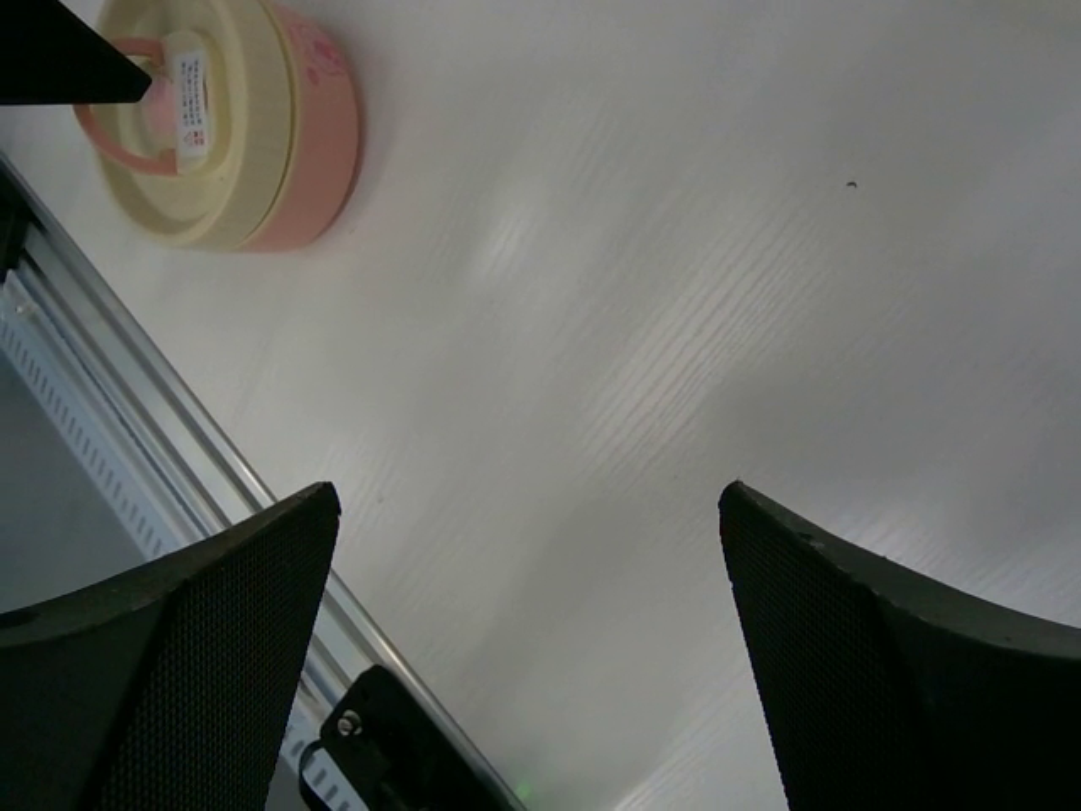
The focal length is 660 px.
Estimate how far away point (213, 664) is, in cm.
9.6
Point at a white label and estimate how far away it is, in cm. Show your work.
Location: (190, 66)
Edge pixels: (189, 51), (194, 157)
Apparent size = sqrt((194 - 189)**2 + (157 - 51)**2) = 106 px
True size ~ 4.1 cm
Distance from the camera = focal length * true size / apparent size = 660 * 4.1 / 106 = 25.5 cm
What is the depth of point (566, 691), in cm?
29.3
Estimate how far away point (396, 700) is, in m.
0.341
